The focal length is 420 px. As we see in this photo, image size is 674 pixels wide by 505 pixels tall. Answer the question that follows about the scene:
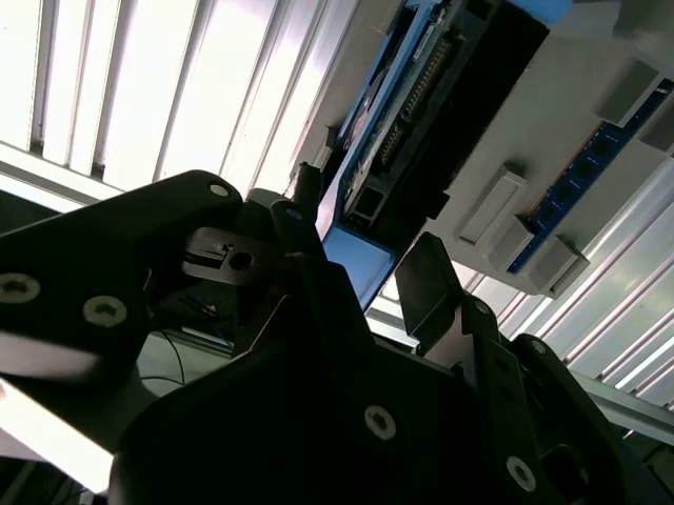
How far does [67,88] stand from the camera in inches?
9.92

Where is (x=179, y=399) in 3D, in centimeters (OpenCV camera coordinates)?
(-2.3, 2.2, 6.1)

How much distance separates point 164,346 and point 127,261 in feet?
4.295

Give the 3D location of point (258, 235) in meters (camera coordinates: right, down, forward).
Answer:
(-0.020, -0.004, 0.106)

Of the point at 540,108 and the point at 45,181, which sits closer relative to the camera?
the point at 540,108

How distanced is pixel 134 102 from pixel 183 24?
0.058 meters

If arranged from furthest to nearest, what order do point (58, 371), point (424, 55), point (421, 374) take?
1. point (424, 55)
2. point (421, 374)
3. point (58, 371)

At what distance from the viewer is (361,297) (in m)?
0.129

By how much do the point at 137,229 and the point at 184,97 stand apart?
0.200 m

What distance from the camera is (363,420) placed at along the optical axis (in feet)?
0.205

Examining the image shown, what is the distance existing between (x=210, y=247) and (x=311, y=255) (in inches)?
0.95

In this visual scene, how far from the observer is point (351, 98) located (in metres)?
0.244

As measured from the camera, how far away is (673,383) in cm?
36.2

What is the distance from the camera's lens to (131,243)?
0.257 feet

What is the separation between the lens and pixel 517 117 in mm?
245

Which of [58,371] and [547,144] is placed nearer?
[58,371]

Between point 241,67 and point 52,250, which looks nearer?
point 52,250

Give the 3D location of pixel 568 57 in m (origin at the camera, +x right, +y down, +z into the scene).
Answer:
(0.130, -0.108, 0.230)

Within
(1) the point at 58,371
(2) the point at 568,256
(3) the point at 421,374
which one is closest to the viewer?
(1) the point at 58,371

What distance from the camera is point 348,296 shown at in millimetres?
88

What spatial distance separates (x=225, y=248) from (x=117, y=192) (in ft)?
0.746

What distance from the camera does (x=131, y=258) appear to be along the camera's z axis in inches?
2.97

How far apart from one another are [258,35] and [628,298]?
12.70 inches
